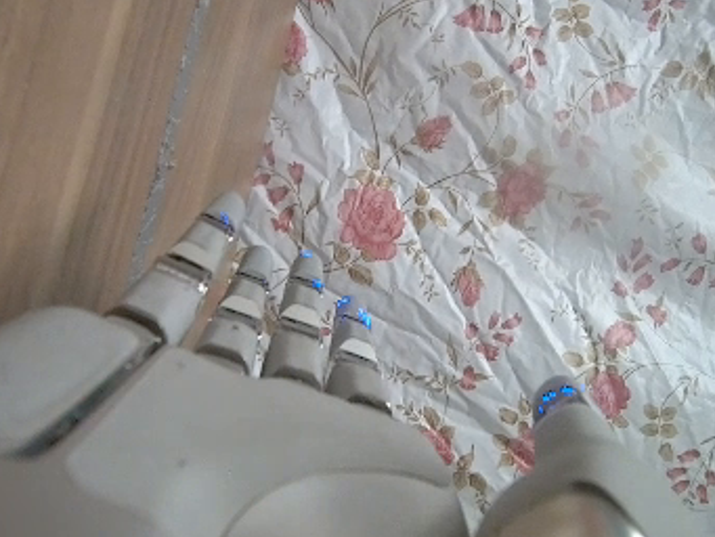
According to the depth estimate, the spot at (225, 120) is 36 cm from the camera.
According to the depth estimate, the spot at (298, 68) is 53 cm from the camera.
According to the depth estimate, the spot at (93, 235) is 21 cm from the camera.
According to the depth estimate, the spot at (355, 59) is 54 cm from the camera.
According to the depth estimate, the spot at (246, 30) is 36 cm from the camera.
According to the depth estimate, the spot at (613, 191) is 55 cm from the camera.
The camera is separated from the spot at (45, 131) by 16 cm.
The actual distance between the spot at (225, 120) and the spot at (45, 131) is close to 22 cm.
